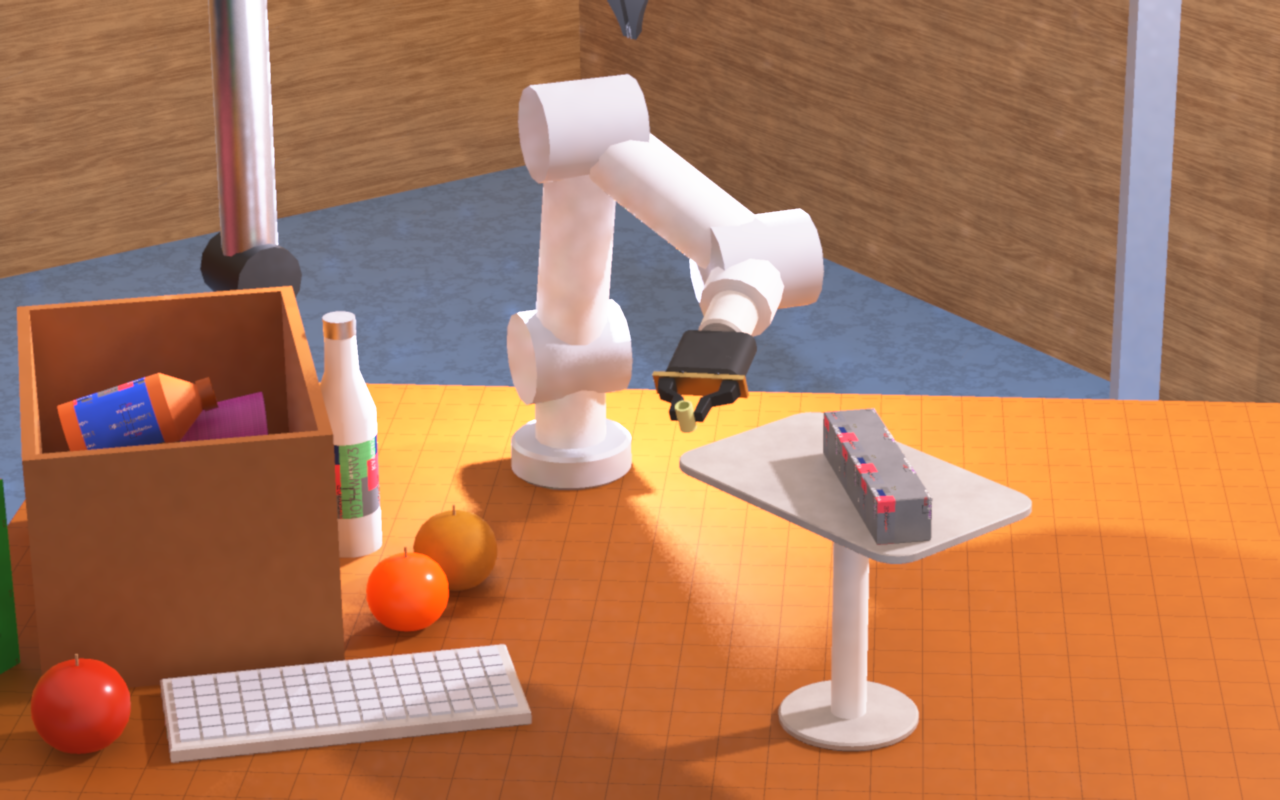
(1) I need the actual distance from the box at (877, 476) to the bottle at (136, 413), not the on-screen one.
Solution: From the box at (877, 476) to the bottle at (136, 413) it is 76 centimetres.
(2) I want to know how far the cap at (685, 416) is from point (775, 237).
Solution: The vector from the cap at (685, 416) to point (775, 237) has a length of 23 centimetres.
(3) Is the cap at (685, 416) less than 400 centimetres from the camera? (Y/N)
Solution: Y
